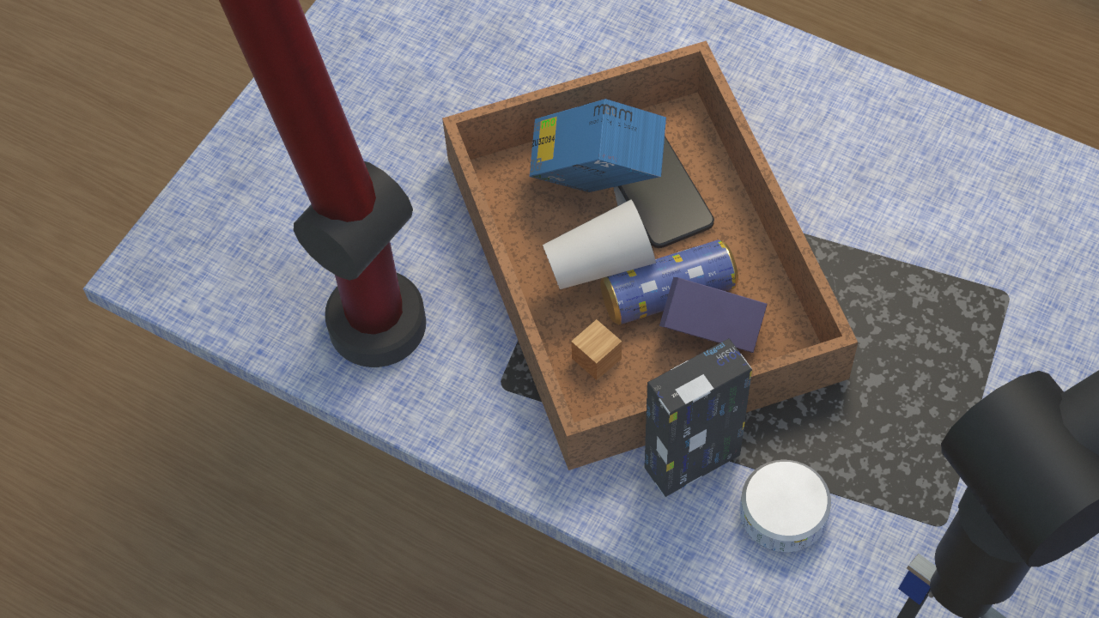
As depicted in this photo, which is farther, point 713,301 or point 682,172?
point 682,172

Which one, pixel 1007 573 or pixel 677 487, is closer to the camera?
pixel 1007 573

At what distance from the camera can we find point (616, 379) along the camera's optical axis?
1787 millimetres

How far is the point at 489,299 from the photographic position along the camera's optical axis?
1.84 metres

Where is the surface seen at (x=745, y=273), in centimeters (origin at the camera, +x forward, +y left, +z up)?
(184.6, -20.5, 3.7)

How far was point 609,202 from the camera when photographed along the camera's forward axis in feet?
6.22

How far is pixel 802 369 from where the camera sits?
5.666ft

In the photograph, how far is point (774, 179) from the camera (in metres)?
1.82

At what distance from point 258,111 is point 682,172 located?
1.578 feet

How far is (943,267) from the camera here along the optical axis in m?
1.85

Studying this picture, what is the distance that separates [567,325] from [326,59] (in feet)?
1.48

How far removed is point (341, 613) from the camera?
101.00 inches

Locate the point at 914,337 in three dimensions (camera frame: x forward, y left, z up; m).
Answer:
(1.804, -0.373, -0.029)

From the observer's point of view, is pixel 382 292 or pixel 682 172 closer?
pixel 382 292

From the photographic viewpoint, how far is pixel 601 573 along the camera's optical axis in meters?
2.58

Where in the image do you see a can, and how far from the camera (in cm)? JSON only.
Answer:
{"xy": [785, 505], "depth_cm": 167.5}

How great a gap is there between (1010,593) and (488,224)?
0.66 metres

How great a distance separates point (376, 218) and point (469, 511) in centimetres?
108.1
